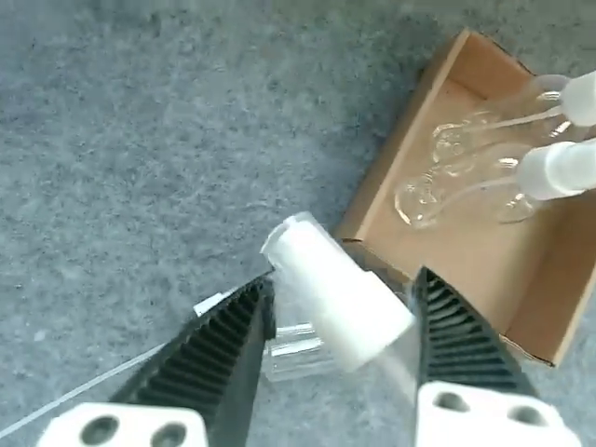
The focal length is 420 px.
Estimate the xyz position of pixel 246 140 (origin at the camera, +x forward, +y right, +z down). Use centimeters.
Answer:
(26.0, -3.2, -5.1)

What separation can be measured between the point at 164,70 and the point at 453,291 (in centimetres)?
21.4

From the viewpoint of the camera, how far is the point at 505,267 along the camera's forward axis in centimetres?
29.6

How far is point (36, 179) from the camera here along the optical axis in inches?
9.13

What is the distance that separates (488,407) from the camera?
0.075 meters

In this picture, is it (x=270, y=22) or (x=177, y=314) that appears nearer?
(x=177, y=314)

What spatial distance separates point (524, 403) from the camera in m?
0.075

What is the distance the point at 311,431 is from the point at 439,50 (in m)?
0.261

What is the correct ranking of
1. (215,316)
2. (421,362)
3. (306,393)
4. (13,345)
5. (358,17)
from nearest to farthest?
(421,362) < (215,316) < (13,345) < (306,393) < (358,17)

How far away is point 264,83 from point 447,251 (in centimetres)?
16.4

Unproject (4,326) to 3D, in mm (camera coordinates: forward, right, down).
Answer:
(223, -156, 55)

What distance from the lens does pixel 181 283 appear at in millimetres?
245

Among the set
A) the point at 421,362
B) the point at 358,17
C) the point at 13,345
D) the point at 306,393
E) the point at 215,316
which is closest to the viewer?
the point at 421,362

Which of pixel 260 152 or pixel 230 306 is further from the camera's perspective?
pixel 260 152

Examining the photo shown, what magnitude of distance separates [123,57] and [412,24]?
192mm

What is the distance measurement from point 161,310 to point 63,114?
0.124m

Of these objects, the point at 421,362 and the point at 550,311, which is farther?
the point at 550,311

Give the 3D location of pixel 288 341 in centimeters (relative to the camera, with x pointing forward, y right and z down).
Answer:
(25.8, -0.6, 7.2)

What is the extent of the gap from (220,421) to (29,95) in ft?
0.755

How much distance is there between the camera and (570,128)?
20.6 centimetres

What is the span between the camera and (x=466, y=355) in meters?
0.090

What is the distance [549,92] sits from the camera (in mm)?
205

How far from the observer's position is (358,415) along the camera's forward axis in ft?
0.867
